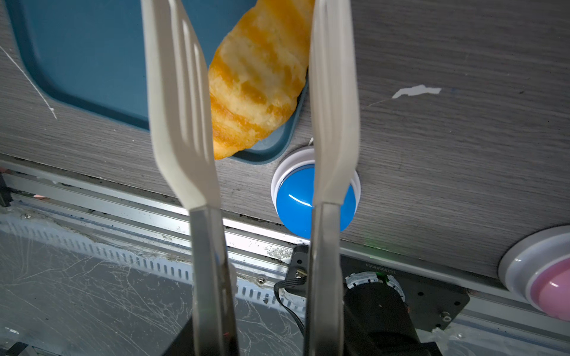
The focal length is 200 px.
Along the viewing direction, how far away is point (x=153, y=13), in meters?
The camera is 0.060 m from point (x=153, y=13).
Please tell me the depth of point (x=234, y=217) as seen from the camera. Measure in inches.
Roughly 9.6 in.
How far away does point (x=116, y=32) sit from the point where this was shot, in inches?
Roughly 6.8 in.
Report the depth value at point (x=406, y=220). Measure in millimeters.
205 mm, roughly.
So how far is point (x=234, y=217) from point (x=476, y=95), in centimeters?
Roughly 24.6 cm in a straight line.
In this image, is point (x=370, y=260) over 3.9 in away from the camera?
Yep.
